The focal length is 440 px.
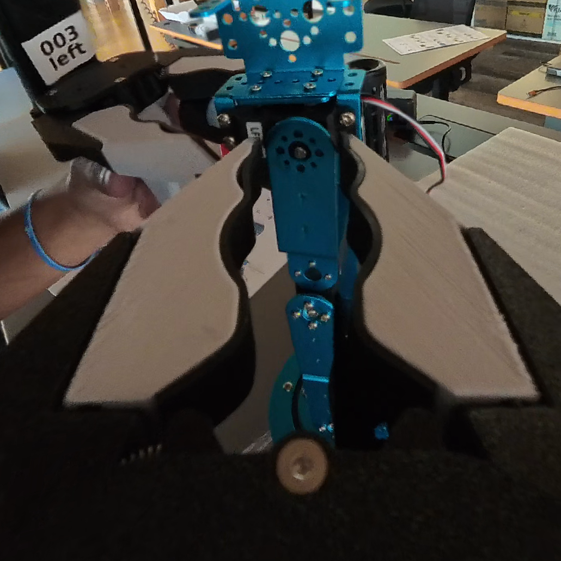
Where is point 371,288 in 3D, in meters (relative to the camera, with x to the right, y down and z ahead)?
(0.017, 0.000, 0.081)

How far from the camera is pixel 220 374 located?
75 millimetres

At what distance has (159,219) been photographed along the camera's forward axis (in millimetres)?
99

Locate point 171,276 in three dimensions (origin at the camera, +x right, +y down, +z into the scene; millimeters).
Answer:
(-20, -2, 86)

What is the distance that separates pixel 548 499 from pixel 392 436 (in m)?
0.018

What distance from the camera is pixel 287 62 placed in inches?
5.84

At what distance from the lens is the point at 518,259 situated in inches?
18.16

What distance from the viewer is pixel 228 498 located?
5.6cm

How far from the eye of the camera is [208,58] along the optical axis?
23.1 cm

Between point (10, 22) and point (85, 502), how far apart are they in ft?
0.809

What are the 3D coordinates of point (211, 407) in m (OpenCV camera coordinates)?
(-0.011, 0.019, 0.078)

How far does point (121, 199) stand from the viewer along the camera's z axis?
27.8 centimetres

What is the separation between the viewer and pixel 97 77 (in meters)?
0.239

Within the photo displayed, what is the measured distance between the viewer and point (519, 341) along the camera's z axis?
72 millimetres
